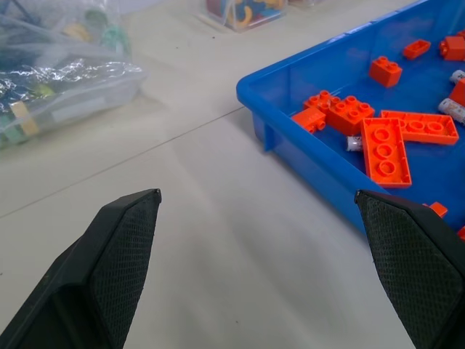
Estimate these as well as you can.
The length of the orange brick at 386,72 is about 3.3cm.
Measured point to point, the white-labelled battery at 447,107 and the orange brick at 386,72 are 6.7cm apart.
